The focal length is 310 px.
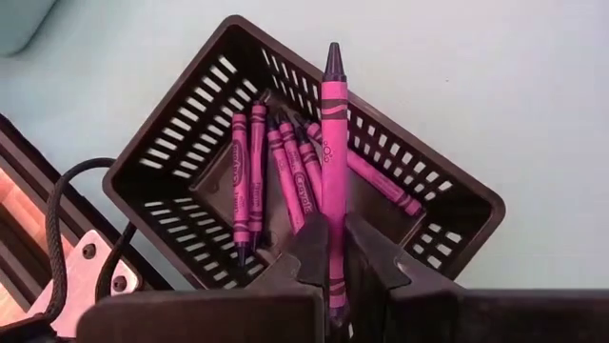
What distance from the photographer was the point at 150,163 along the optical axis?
0.159 metres

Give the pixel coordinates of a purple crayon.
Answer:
(332,143)

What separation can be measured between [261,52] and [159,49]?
0.090m

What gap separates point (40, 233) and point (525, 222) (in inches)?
11.05

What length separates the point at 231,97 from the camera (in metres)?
0.167

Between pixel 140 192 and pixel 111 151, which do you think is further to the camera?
pixel 111 151

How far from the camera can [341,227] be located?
9.6 centimetres

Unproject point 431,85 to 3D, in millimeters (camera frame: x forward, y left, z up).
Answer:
(163, -66, 48)

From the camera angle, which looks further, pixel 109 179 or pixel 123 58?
pixel 123 58

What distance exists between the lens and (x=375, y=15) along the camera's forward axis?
172mm

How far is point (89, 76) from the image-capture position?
197mm

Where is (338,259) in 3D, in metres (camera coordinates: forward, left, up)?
(0.094, -0.009, -0.026)

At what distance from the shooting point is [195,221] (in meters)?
0.169

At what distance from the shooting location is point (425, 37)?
0.545 ft

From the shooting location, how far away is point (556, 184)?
14.9 cm

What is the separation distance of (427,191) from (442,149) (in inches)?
1.02

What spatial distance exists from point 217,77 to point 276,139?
44 mm

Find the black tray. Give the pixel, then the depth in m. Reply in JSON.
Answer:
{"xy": [171, 156], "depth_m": 0.165}
